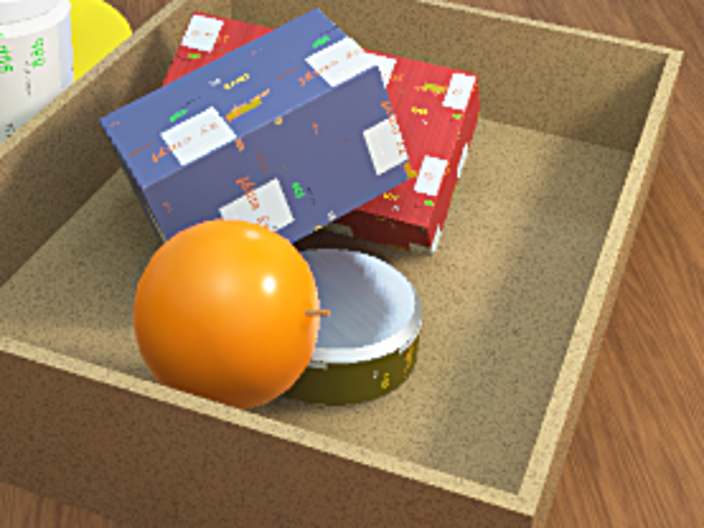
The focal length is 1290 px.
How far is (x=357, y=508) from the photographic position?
488 mm

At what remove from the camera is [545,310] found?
0.67 m

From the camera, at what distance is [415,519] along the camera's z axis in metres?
0.48

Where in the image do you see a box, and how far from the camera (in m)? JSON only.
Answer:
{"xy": [265, 135], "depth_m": 0.588}

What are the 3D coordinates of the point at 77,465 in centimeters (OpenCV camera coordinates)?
(-11.2, 8.2, 53.1)

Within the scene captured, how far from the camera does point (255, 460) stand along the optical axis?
1.616 feet

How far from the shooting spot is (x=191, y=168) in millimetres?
581

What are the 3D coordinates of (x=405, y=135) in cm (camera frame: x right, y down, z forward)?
(2.8, -6.8, 68.3)

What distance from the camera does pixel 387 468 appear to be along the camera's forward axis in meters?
0.47

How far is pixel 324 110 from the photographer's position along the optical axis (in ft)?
1.95

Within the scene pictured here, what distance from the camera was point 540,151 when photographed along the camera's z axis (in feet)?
2.63
